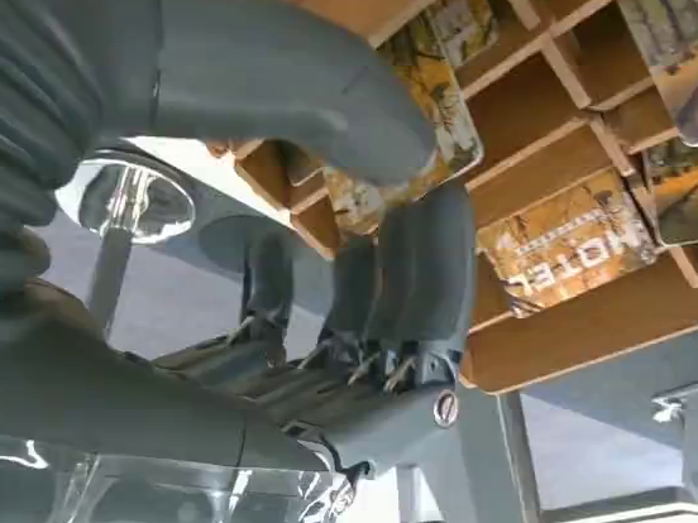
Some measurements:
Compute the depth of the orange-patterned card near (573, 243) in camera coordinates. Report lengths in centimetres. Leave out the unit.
19.7
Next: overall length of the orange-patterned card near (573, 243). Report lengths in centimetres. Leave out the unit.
5.4
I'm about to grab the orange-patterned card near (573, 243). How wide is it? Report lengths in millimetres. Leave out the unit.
36
